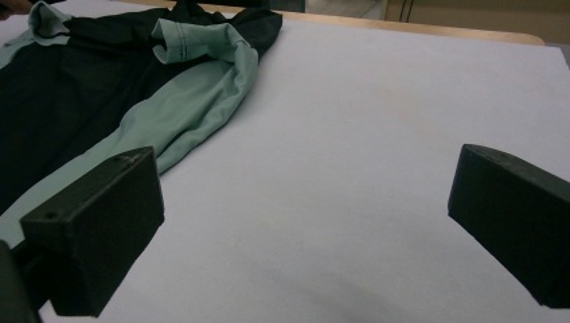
[request] The spot at (268, 20) vs the spot at (484, 113), which is nearer the lens?
[reply] The spot at (484, 113).
[request] Is the spot at (483, 57) at less than 700 mm from the camera? Answer yes or no.
[reply] Yes.
[request] camera to the spot at (362, 72) distance pls
(Unit: millimeters) No need to be exact.
[reply] 288 mm.
